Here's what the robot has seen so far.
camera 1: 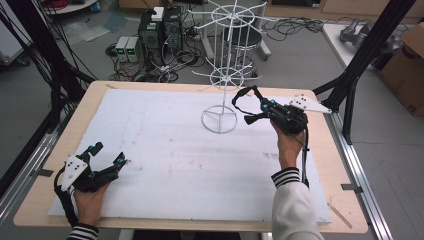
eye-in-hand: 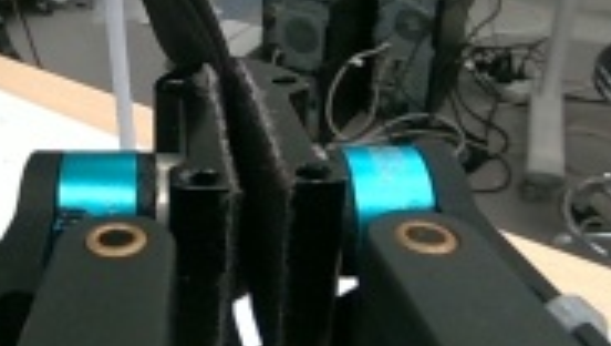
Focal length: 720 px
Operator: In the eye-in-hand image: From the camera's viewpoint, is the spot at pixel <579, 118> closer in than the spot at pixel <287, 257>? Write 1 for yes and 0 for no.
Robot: 0
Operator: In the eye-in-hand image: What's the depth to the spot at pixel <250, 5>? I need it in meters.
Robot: 2.43
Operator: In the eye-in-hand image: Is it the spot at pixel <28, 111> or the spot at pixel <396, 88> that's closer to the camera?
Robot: spot at pixel <28, 111>
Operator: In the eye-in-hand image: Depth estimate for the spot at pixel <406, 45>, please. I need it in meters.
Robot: 1.72
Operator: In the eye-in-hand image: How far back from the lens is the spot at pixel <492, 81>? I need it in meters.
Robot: 2.02
